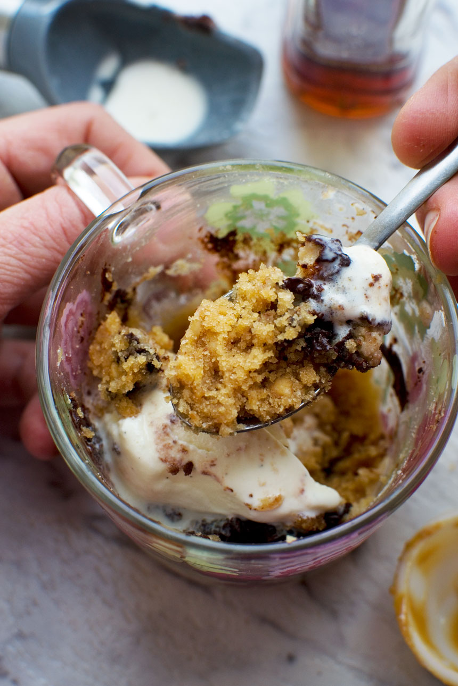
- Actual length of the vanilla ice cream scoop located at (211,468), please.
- Approximately 0.05 m
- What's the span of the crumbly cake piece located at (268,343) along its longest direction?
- Approximately 0.05 m
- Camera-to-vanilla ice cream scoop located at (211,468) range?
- Approximately 0.19 m
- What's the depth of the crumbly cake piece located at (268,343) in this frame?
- Approximately 0.18 m
